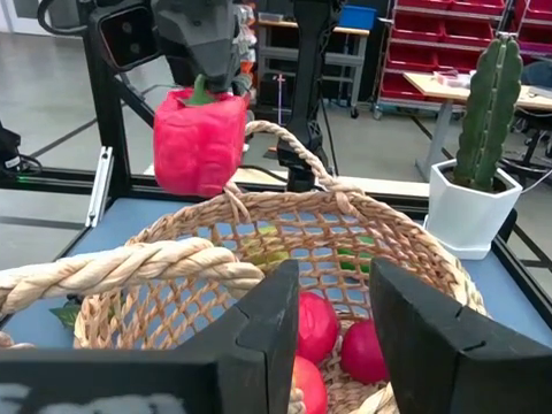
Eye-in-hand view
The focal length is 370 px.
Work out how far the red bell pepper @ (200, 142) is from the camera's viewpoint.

Looks like 24.0 centimetres.

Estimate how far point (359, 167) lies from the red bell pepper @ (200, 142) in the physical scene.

Looks like 287.8 centimetres.

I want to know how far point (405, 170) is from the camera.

I'd say 298.5 centimetres.

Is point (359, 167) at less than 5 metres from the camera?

yep

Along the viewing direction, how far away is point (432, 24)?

The camera is 367.1 centimetres from point (432, 24).

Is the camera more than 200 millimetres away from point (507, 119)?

yep

